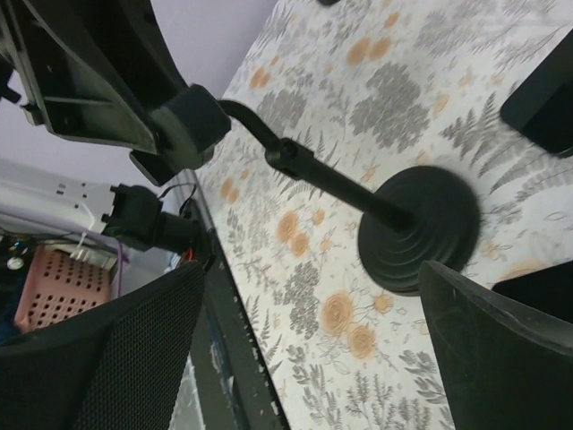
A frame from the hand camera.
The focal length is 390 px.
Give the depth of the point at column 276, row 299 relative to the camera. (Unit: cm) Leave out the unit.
44.9
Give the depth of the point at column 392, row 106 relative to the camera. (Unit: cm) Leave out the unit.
40.3
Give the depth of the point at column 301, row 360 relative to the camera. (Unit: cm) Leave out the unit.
38.2
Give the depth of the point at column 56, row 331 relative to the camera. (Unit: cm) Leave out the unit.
8.2
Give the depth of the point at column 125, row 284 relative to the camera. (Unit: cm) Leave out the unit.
93.0
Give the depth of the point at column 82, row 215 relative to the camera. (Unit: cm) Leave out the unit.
56.8
